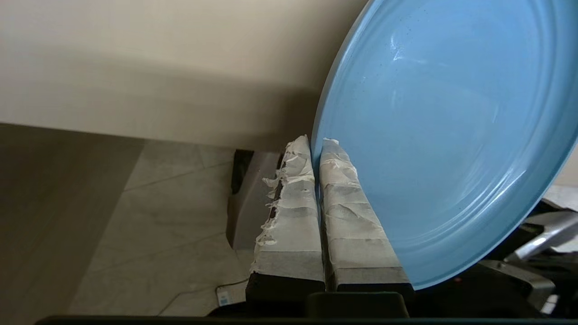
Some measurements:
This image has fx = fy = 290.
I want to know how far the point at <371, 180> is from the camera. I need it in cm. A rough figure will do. roughly 17 cm
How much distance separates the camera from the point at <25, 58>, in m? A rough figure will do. roughly 0.13 m
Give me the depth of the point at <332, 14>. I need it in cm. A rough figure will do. roughly 16 cm
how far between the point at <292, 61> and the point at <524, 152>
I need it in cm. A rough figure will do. roughly 18 cm
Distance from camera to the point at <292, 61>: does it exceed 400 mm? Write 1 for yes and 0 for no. 0
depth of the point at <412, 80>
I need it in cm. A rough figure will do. roughly 16 cm
